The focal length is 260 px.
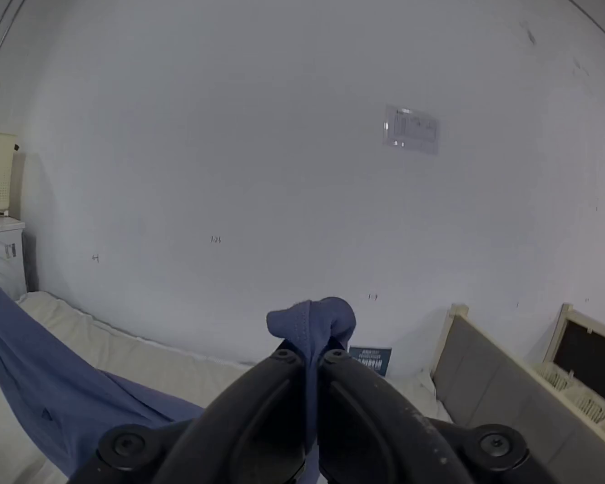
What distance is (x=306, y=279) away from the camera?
93.6 cm

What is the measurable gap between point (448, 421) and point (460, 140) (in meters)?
1.014

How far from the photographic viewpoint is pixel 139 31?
806mm

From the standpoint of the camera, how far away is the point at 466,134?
82.9cm

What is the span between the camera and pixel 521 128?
80.0cm

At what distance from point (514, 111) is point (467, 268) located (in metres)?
0.759

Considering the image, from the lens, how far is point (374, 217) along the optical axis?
896mm

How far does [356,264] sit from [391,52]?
0.849 m

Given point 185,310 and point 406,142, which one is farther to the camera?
point 185,310

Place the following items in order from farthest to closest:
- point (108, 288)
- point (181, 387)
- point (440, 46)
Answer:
point (108, 288)
point (440, 46)
point (181, 387)

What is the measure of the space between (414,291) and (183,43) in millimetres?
1422

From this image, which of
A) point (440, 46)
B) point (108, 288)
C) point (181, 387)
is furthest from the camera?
point (108, 288)

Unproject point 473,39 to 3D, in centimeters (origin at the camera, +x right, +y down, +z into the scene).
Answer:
(77.3, -91.5, 74.8)

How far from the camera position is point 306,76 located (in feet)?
2.725

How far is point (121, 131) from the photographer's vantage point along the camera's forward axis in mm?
887

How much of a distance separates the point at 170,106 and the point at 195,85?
133 millimetres

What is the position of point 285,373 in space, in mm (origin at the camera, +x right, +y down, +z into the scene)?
(-6, 45, 81)

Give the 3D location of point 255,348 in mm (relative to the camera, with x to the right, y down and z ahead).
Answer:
(-190, 430, 979)

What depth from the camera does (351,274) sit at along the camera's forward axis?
0.927 m

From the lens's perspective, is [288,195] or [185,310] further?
[185,310]

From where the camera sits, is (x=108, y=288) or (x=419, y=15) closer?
(x=419, y=15)

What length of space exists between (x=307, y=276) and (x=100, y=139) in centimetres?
112.7

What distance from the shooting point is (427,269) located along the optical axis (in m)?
0.913
